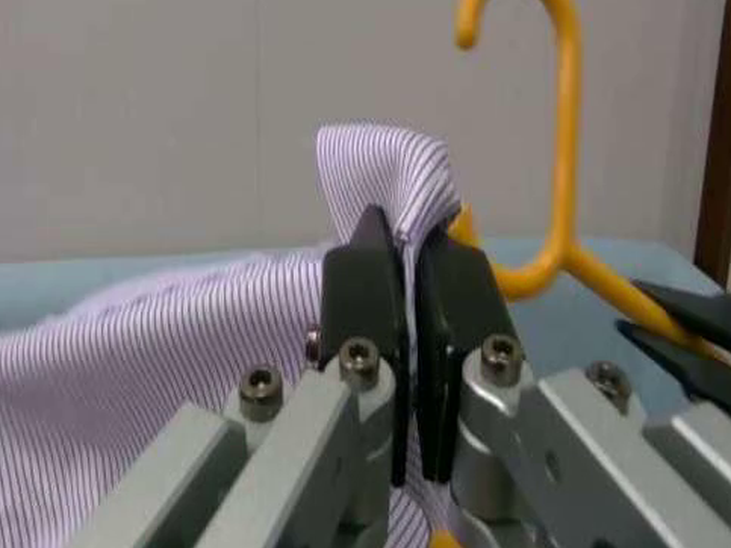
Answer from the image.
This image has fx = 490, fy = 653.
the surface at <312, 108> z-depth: 65.5cm
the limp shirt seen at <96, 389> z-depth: 15.3cm
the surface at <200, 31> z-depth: 59.4cm
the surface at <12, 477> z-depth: 15.4cm
